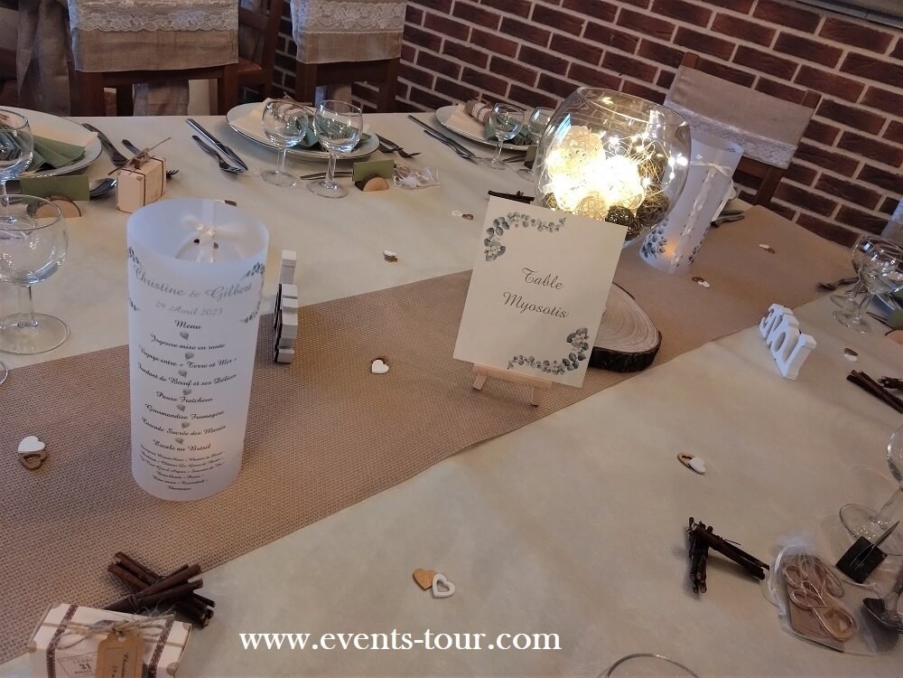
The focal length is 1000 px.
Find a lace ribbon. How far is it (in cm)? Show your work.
Location: (740, 137)
Endpoints: (665, 104), (791, 159)
Size in the image = sqrt((791 - 665)^2 + (159 - 104)^2) = 137 px
True size: about 34.1 cm
Depth = focal length * true size / size in the image = 1000 * 34.1 / 137 = 248.9 cm
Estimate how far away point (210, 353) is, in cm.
100.1
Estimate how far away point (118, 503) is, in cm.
108.1
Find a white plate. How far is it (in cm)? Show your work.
Location: (296, 152)
Endpoints: (226, 119), (367, 155)
Size in the image = sqrt((367 - 226)^2 + (155 - 119)^2) = 146 px
True size: about 27.9 cm
Depth = focal length * true size / size in the image = 1000 * 27.9 / 146 = 191.1 cm
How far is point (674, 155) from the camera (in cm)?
151.6
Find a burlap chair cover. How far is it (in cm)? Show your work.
Location: (740, 115)
Endpoints: (672, 86), (798, 140)
Size in the image = sqrt((798 - 672)^2 + (140 - 86)^2) = 137 px
True size: about 34.0 cm
Depth = focal length * true size / size in the image = 1000 * 34.0 / 137 = 248.2 cm
